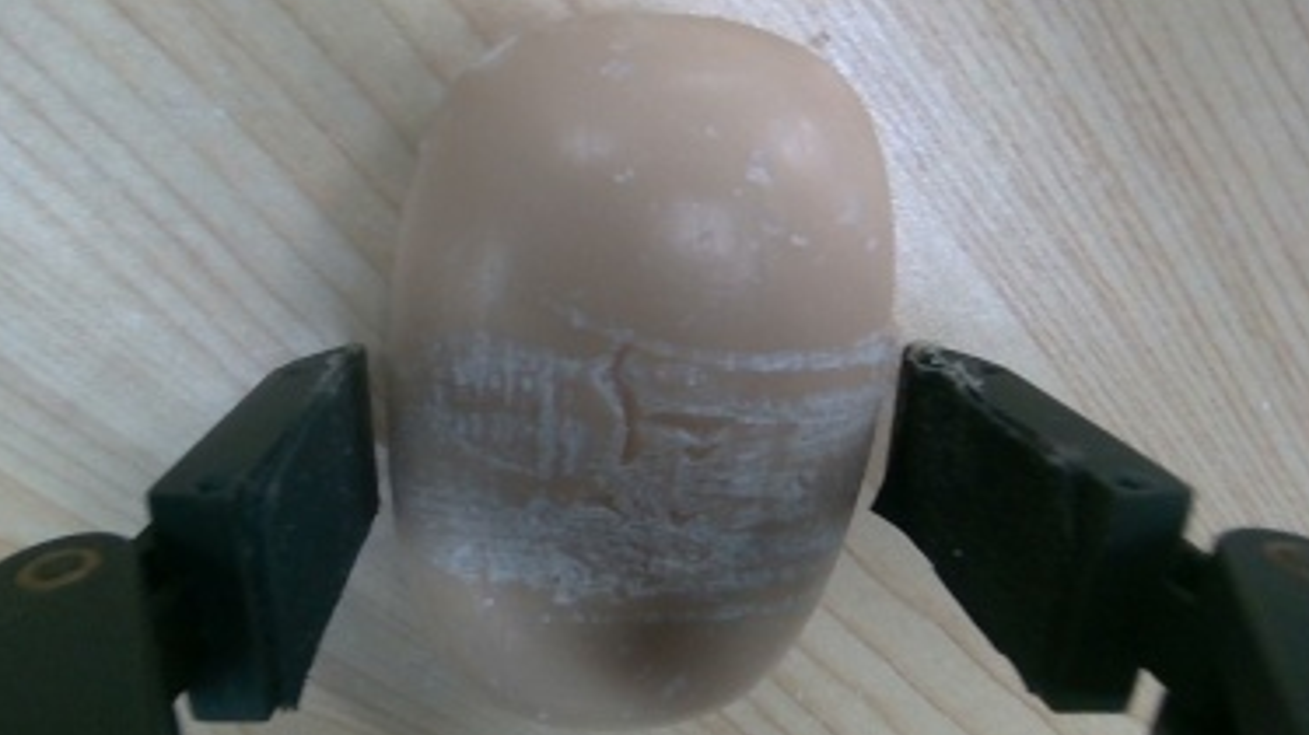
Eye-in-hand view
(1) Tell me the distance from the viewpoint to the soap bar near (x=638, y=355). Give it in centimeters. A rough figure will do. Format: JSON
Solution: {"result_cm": 7}
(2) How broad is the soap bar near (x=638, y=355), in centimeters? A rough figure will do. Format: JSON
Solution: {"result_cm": 5}
